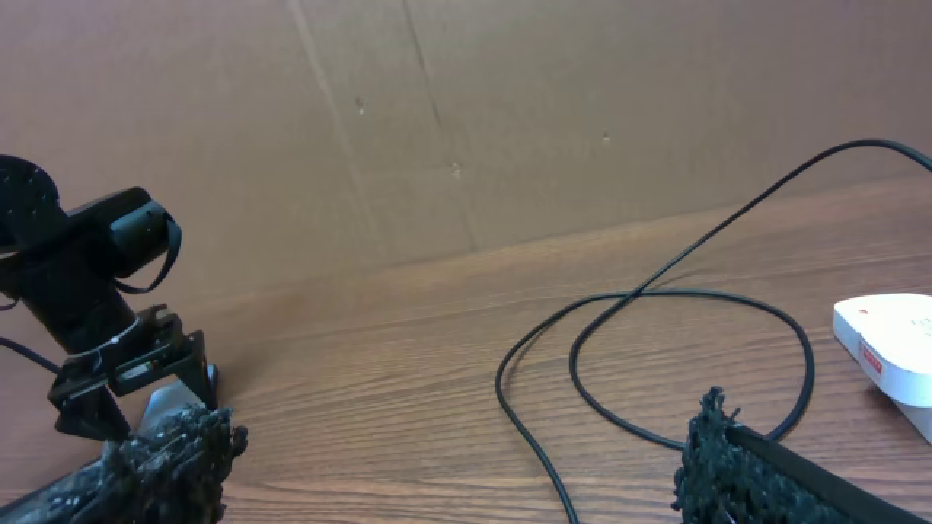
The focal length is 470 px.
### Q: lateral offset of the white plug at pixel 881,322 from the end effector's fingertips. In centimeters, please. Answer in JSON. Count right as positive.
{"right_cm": 26.3}

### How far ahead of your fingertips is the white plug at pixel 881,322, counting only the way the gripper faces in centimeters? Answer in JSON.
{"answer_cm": 18.2}

